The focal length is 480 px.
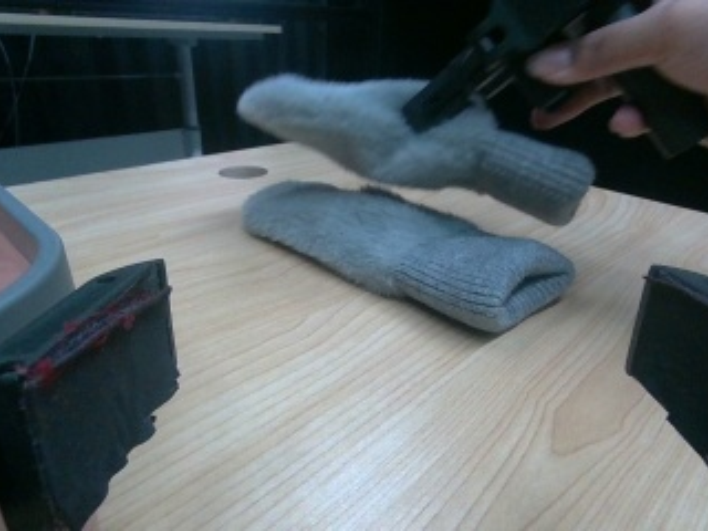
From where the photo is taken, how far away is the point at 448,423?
0.18 m

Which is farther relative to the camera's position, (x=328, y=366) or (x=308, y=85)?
(x=308, y=85)

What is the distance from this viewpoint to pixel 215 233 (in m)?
0.35

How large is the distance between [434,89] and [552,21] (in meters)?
0.07

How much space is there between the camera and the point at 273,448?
17.1cm

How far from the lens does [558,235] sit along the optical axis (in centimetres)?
36.9

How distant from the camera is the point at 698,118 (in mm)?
215

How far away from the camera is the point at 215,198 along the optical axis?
0.42m

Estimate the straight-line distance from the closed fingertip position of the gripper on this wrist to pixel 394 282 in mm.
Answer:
146

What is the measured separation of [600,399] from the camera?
0.20 meters

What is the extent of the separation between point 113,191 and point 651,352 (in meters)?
0.45

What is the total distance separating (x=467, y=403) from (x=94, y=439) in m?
0.16

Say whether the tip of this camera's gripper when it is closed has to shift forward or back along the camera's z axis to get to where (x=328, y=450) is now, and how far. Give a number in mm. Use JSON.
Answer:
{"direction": "forward", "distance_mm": 58}

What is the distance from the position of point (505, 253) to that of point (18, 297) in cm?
20.5

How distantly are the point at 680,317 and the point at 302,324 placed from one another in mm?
185

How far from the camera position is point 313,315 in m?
0.25

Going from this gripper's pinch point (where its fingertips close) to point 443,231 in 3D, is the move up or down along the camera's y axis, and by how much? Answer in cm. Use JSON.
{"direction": "up", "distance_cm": 2.8}

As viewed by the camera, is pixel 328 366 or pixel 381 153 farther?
pixel 381 153

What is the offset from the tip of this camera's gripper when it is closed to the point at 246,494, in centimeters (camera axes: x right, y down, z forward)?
(-4.4, 6.6, 3.9)

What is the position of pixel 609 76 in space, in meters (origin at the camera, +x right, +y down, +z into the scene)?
(0.128, -0.095, 0.239)

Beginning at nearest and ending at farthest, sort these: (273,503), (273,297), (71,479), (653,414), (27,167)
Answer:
(71,479) < (273,503) < (653,414) < (273,297) < (27,167)

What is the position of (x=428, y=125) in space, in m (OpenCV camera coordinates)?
(0.042, -0.080, 0.273)

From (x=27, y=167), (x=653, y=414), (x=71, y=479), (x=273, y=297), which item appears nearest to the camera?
(x=71, y=479)

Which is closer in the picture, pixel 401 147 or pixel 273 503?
pixel 273 503

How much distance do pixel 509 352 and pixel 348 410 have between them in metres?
0.09

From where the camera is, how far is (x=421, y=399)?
0.20m

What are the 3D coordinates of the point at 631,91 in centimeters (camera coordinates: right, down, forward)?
(13.1, -8.2, 22.4)
